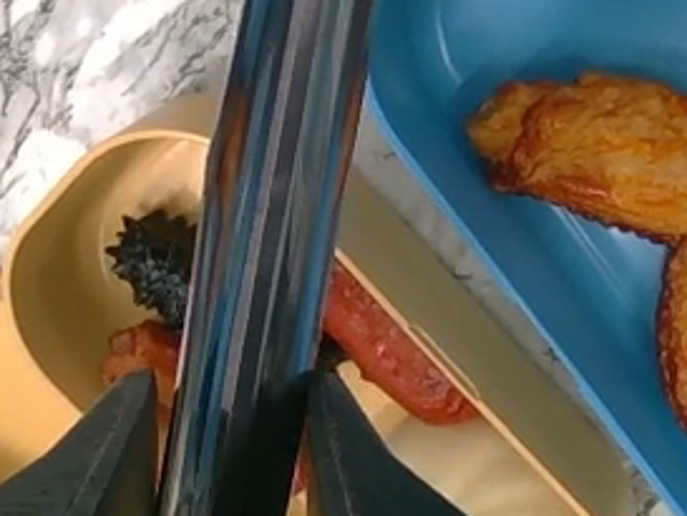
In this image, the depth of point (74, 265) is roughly 29 cm.
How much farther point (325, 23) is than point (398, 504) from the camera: 3 cm.
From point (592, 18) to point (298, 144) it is 13 cm.
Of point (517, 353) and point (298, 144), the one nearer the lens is point (298, 144).
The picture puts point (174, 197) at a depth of 28 cm.
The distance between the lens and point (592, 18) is 23 cm.
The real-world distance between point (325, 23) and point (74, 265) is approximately 18 cm.
